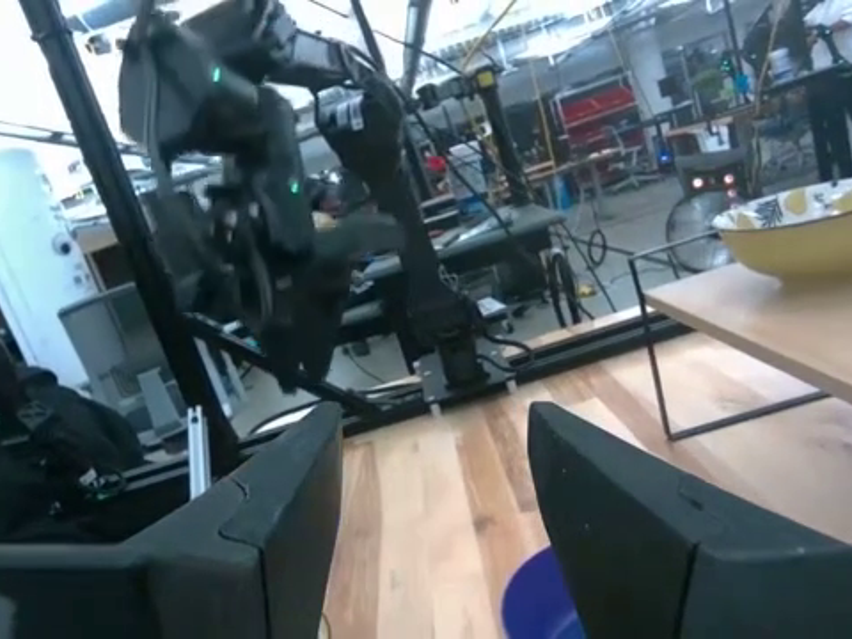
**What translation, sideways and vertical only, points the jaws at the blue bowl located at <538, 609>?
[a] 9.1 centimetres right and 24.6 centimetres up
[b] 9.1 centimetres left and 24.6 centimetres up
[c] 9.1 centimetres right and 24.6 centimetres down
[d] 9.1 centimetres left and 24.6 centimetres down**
c

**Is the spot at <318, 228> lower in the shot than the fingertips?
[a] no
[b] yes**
a

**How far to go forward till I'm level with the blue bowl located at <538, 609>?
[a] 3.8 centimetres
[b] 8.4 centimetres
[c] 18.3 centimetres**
c

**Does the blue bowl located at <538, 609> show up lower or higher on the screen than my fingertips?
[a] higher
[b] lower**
b

